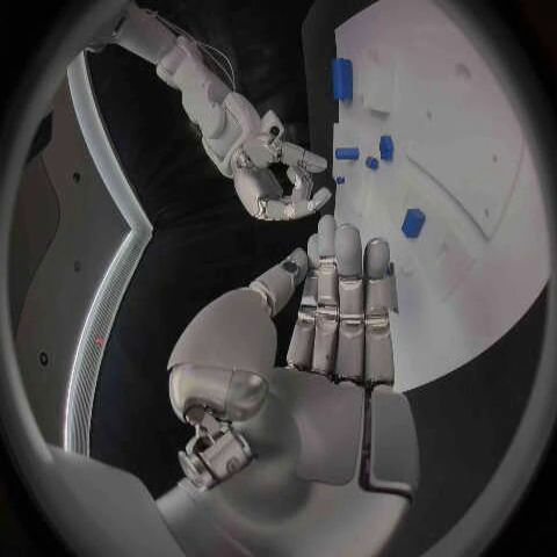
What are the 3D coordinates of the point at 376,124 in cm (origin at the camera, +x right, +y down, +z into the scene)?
(13.0, -16.6, 14.9)

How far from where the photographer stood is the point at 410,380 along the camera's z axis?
0.146 meters

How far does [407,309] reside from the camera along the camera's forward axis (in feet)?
0.507

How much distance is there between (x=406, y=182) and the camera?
126 mm

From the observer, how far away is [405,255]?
0.495 ft

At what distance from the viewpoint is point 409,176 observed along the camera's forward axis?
12.0cm

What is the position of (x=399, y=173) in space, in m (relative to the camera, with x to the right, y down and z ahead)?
(0.136, -0.096, 0.133)

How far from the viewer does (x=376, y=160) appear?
17.1 cm

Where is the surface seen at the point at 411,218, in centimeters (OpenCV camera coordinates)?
(12.1, -4.4, 11.1)

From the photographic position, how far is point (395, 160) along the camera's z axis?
13.5cm

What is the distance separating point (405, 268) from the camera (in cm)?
15.4

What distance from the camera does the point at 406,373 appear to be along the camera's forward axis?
155 millimetres
